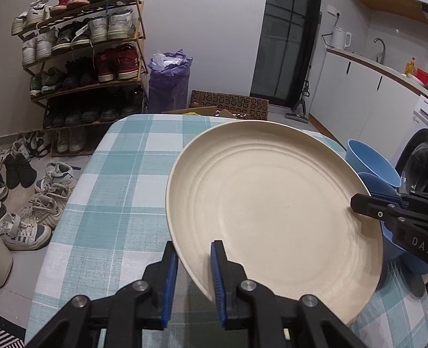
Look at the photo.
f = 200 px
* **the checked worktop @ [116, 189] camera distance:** 0.297 m
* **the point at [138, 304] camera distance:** 0.061 m
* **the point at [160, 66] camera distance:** 0.784 m
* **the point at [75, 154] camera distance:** 1.040 m
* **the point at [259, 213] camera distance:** 0.156 m
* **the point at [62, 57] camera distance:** 0.778 m
